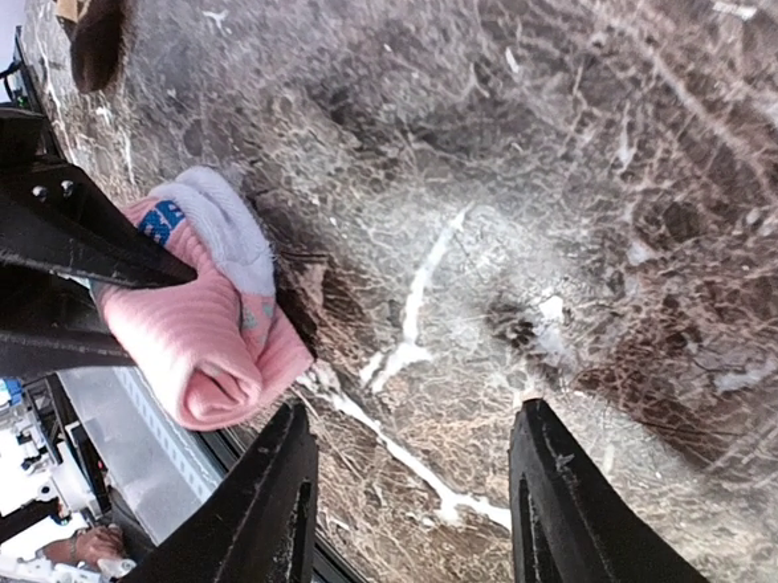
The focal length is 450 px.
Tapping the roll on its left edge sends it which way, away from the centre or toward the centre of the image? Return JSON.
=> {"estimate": "toward the centre"}
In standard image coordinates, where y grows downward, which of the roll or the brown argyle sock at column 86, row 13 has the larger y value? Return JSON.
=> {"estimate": "the roll"}
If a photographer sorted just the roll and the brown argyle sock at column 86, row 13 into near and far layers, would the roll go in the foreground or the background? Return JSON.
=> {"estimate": "the foreground"}
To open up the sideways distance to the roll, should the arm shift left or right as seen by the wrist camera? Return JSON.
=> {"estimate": "right"}
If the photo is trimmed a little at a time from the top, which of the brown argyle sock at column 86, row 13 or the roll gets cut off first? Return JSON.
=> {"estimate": "the brown argyle sock"}
